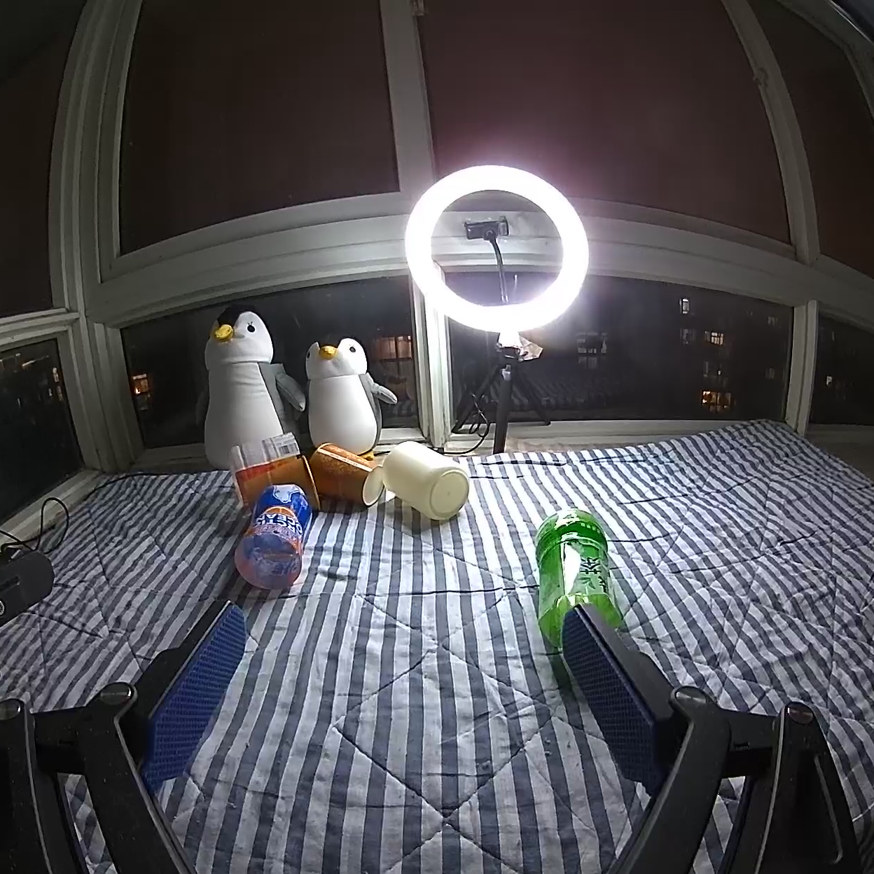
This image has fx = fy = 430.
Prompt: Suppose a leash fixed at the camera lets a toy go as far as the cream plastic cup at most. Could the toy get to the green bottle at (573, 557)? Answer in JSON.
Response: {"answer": "yes"}

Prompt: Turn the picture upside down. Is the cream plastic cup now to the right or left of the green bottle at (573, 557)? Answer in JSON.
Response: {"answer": "right"}

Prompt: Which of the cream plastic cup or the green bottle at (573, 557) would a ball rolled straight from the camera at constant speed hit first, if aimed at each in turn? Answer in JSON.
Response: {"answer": "the green bottle"}

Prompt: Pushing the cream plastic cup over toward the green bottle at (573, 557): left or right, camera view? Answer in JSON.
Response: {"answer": "right"}

